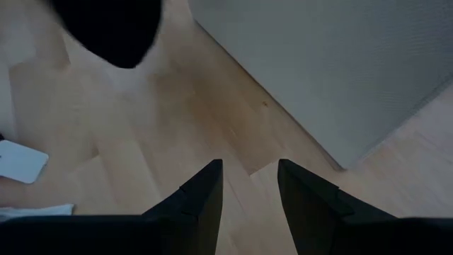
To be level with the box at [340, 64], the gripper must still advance 7.7cm.
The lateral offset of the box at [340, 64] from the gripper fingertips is 7.0cm to the right.
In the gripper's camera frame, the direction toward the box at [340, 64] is up.
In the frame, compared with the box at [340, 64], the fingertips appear lower.
